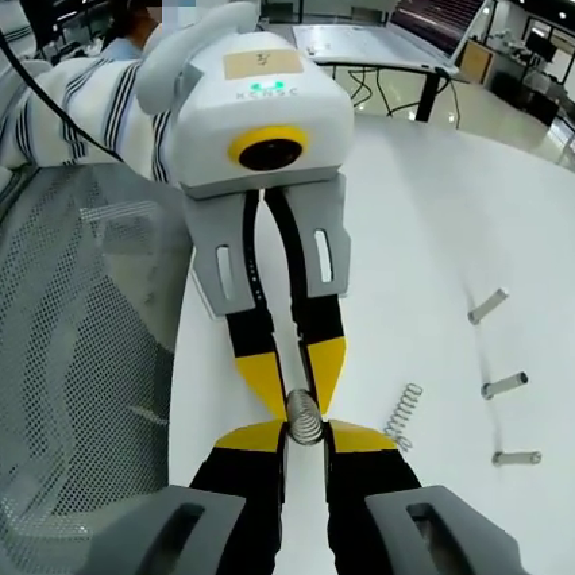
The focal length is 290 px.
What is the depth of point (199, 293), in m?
0.275
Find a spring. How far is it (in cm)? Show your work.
Position in the image: (303, 408)
Edge pixels: (287, 419), (320, 415)
Size in the image = sqrt((320 - 287)^2 + (419 - 415)^2) = 33 px
Actual size: about 1.5 cm
Distance from the camera = focal length * actual size / size in the image = 290 * 1.5 / 33 = 13.2 cm
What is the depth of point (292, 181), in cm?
12.7
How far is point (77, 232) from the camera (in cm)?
19.7
